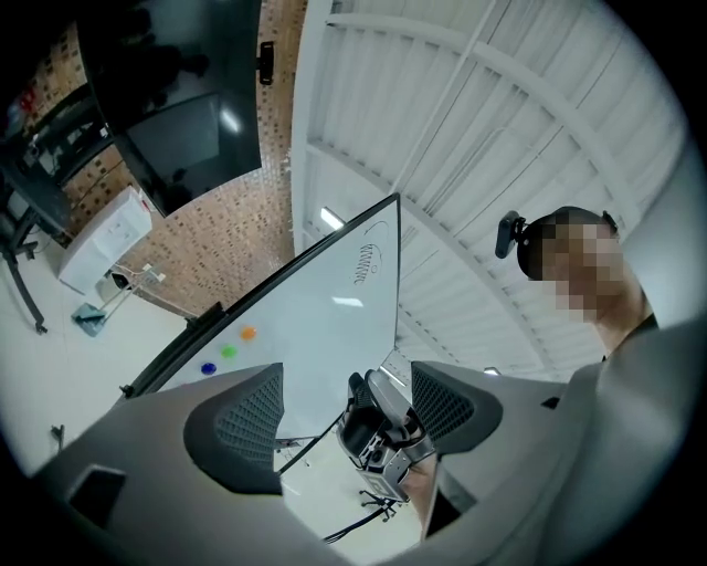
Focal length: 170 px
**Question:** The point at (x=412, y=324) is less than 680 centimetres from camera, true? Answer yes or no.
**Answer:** Yes

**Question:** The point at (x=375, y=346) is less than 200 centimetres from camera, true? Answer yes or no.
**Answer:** Yes

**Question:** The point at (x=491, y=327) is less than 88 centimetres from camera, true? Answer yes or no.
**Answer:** No

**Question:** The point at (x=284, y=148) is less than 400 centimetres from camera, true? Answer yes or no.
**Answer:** Yes

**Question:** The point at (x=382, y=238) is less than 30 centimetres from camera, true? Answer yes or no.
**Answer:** No

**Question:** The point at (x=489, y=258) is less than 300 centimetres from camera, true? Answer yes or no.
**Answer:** Yes

